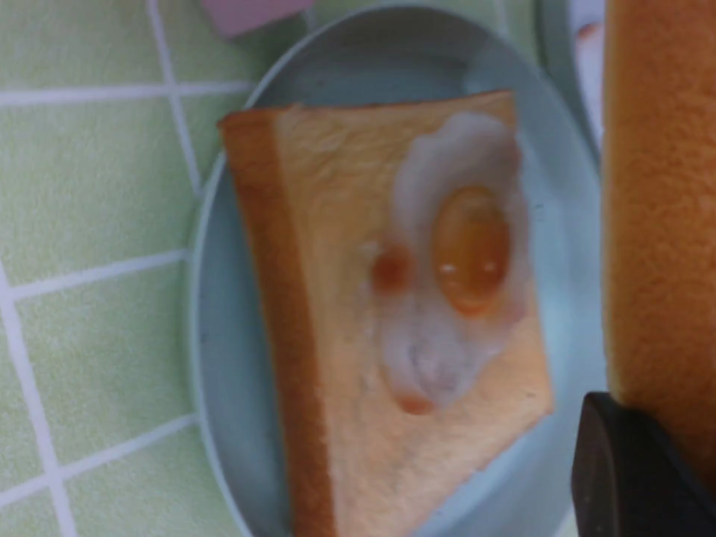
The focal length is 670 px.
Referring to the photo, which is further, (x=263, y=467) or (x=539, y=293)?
(x=539, y=293)

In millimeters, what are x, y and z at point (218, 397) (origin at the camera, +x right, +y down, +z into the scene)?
(-32, 30, 156)

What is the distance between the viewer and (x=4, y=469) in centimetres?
13.5

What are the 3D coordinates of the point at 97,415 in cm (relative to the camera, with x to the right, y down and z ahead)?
(-5.6, 3.2, 14.8)

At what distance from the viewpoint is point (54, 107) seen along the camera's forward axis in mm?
147

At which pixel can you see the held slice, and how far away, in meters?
[667, 224], 0.089 meters

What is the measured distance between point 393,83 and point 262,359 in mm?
98

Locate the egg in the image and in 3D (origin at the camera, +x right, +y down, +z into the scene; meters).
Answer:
(465, 245), at (0.031, -0.007, 0.193)

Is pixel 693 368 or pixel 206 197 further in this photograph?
pixel 206 197

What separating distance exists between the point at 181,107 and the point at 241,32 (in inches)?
1.06

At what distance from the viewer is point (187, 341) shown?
159mm

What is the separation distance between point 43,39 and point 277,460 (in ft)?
0.359

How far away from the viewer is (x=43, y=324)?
0.142 m

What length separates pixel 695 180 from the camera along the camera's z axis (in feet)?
0.284

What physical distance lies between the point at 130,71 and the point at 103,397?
74 millimetres

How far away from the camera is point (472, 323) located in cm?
19.6

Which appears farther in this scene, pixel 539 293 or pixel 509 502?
pixel 539 293

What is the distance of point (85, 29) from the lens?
153 mm

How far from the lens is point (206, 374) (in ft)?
0.503
